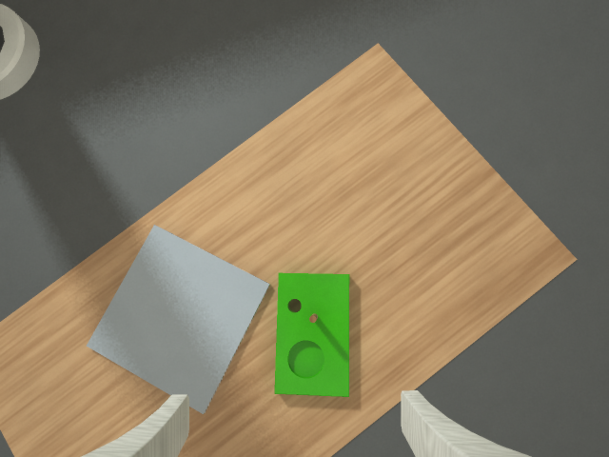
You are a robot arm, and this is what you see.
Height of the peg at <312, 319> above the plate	3 centimeters
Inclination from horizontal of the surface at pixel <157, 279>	0°
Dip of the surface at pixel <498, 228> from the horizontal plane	0°
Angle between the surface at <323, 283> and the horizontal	0°
